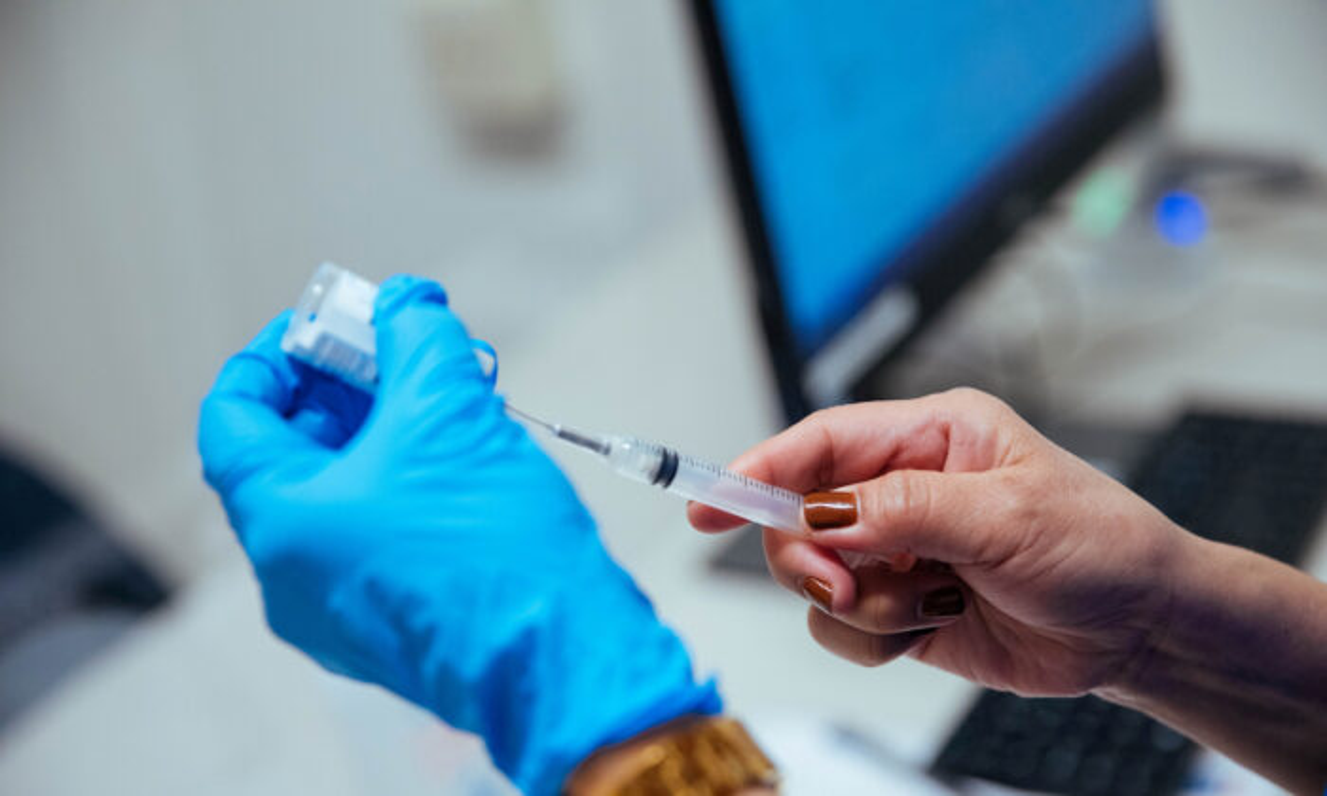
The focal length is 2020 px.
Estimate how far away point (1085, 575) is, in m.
0.654
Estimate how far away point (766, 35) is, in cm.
84.6
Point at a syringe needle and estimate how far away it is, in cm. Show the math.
Pixel: (563, 433)
Edge pixels: (507, 408), (609, 450)
Size in pixels = sqrt((609 - 507)**2 + (450 - 408)**2) = 110 px
Real size ~ 3.4 cm
Distance = focal length * real size / size in pixels = 2020 * 3.4 / 110 = 62.4 cm
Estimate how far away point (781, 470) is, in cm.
67.4
